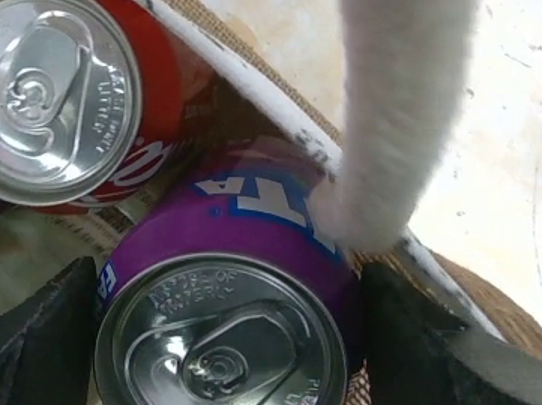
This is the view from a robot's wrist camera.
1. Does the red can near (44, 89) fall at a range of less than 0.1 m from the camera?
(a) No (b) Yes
a
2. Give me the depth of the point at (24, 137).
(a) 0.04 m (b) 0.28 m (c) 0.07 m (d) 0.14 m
d
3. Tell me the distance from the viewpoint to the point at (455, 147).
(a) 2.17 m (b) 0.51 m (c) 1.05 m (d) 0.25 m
d
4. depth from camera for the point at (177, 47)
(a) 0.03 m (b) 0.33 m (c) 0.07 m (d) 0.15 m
d
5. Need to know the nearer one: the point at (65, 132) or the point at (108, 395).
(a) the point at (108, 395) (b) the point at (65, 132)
a
